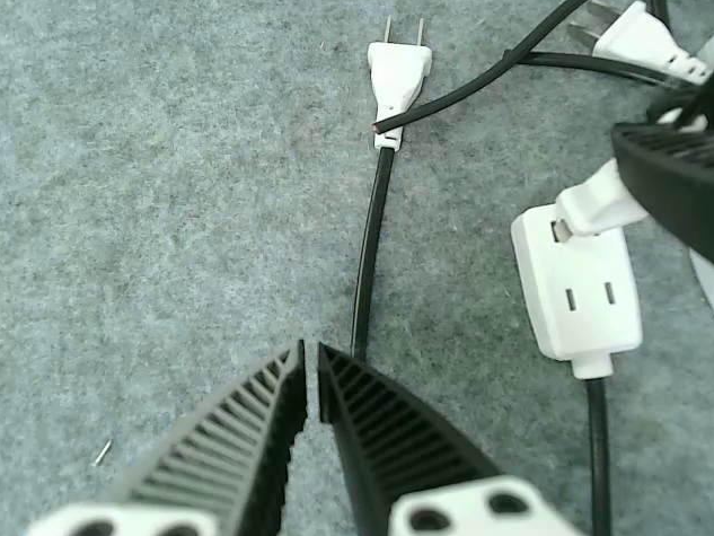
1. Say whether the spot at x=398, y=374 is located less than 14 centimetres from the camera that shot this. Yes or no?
no
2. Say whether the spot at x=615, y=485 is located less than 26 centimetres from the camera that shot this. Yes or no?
yes
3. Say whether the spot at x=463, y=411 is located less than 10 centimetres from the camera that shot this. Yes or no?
no
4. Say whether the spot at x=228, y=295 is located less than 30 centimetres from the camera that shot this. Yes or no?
yes
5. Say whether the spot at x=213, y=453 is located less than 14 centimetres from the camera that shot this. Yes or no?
yes
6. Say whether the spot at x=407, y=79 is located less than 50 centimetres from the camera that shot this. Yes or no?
yes
